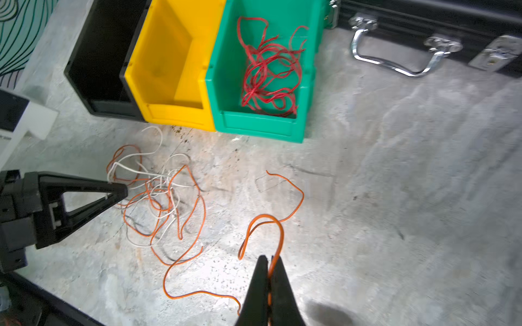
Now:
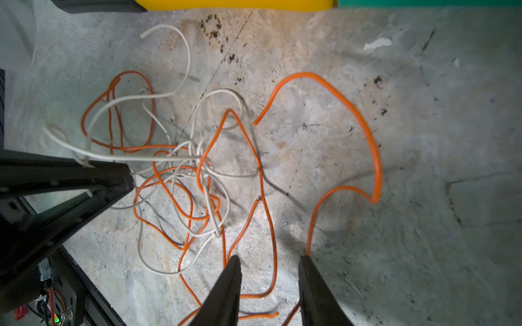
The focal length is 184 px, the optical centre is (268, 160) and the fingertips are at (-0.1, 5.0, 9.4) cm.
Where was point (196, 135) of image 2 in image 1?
[165, 172]
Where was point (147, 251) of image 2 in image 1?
[123, 248]
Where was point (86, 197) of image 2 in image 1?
[103, 199]
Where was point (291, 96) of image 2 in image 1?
[209, 155]
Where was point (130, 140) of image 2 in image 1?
[125, 177]
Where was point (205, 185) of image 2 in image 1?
[170, 193]
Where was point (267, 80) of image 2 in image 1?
[200, 150]
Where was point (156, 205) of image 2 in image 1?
[135, 216]
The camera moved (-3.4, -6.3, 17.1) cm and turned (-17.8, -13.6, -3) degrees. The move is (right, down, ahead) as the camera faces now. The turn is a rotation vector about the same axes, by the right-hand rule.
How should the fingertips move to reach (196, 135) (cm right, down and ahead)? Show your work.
In image 1: (165, 172)
Lens distortion: small, but non-square pixels can throw off triangulation
Estimated depth ≈ 14.0 cm
Right of the camera = (x - centre x) · depth / focal length = (196 - 268) · 14.0 / 184 = -5.5 cm
Down from the camera = (y - centre y) · depth / focal length = (135 - 160) · 14.0 / 184 = -1.9 cm
Offset = (right, down, depth) - fingertips = (-5.5, -1.9, 14.0) - (-0.1, 5.0, 9.4) = (-5.4, -6.9, 4.6) cm
Would closing now pinch that exact spot? no
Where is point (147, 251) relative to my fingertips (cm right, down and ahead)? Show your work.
In image 1: (123, 248)
Lens distortion: small
Corrected for the turn = (123, 248) rotated by (17.8, 13.6, 3) degrees = (189, 173)
Disparity in y = 173 - 251 = -78 px
Pixels from centre = 173 - 160 = 13 px
Depth = (focal length · move down - pixels from centre · move ahead) / disparity = (184 · (-6.3) - 13 · 17.1) / (-78) = (-1159.2 - 222.3) / (-78) = -1381.5 / (-78) = 17.7 cm
Right of the camera ≈ -11.7 cm
Down from the camera ≈ 8.2 cm
Offset = (right, down, depth) - fingertips = (-11.7, 8.2, 17.7) - (-0.1, 5.0, 9.4) = (-11.6, 3.2, 8.3) cm
Would closing now pinch that exact spot? no
